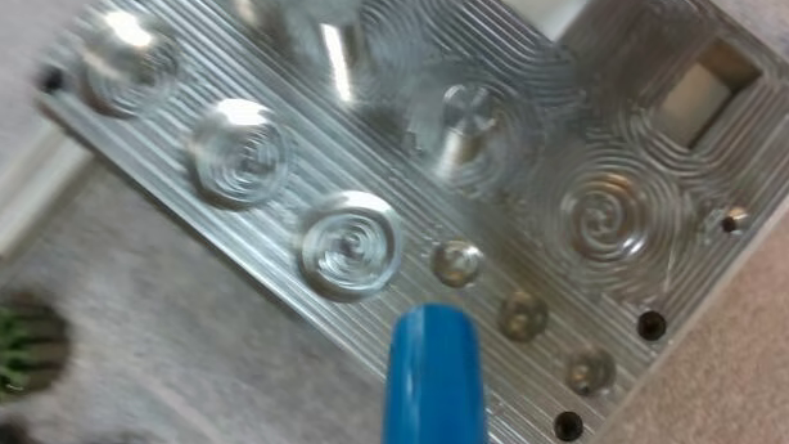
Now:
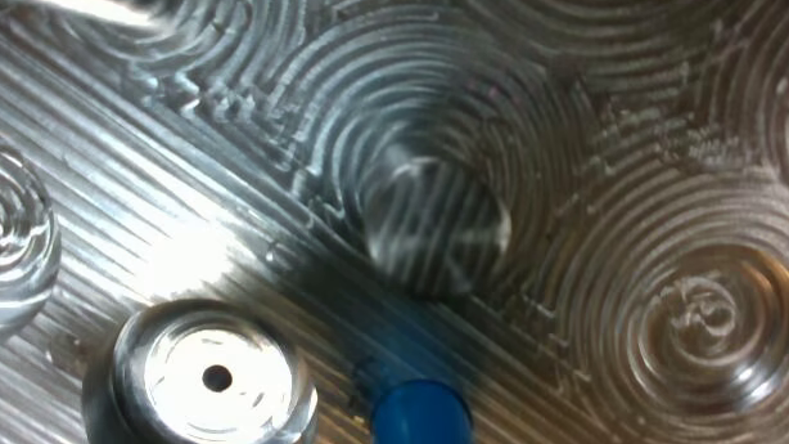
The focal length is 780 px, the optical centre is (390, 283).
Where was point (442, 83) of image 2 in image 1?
[470, 96]
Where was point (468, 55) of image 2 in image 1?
[482, 85]
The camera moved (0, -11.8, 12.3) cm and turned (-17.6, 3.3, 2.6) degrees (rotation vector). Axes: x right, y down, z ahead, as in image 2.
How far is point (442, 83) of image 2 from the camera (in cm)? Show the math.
In image 1: (470, 96)
Lens distortion: small
With the camera's turn undone = (470, 96) rotated by (17.6, -3.3, -2.6) degrees = (417, -189)
Parallax in y = -189 - 83 = -272 px
Pixels from centre = -189 - 283 = -472 px
Depth = (focal length * move down - pixels from centre * move ahead) / parallax = (780 * (-11.8) - (-472) * 12.3) / (-272) = (-9204 - (-5805.6)) / (-272) = -3398.4 / (-272) = 12.5 cm
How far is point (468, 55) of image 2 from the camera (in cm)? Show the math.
In image 1: (482, 85)
Lens distortion: small
With the camera's turn undone = (482, 85) rotated by (17.6, -3.3, -2.6) degrees = (430, -203)
Parallax in y = -203 - 55 = -258 px
Pixels from centre = -203 - 283 = -486 px
Depth = (focal length * move down - pixels from centre * move ahead) / parallax = (780 * (-11.8) - (-486) * 12.3) / (-258) = (-9204 - (-5977.8)) / (-258) = -3226.2 / (-258) = 12.5 cm
